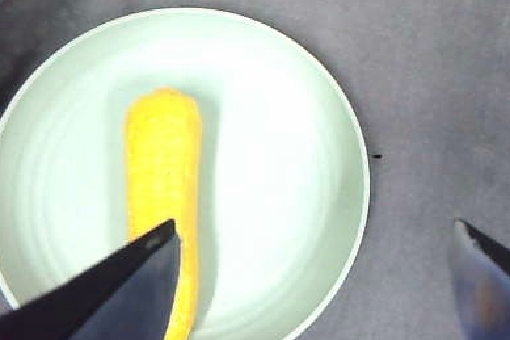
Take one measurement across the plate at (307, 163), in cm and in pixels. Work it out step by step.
Real size ≈ 20.1 cm
Edge pixels: (14, 96), (343, 279)
Apparent size = sqrt((343 - 14)^2 + (279 - 96)^2) = 376 px
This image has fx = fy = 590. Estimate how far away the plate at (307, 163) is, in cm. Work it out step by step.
Depth = focal length * real size / apparent size = 590 * 20.1 / 376 = 31.5 cm
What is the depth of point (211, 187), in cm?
33.9
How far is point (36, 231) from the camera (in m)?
0.318
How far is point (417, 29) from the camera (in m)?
0.389
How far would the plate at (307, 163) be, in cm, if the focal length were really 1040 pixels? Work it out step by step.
Depth = focal length * real size / apparent size = 1040 * 20.1 / 376 = 55.6 cm
